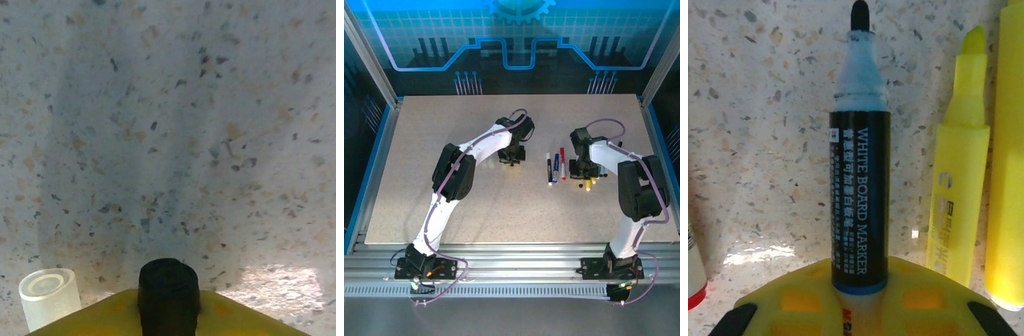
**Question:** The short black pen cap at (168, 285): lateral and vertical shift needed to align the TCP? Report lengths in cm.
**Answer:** Left by 0.0 cm; up by 1.7 cm.

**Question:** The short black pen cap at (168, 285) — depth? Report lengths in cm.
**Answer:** 7.9 cm.

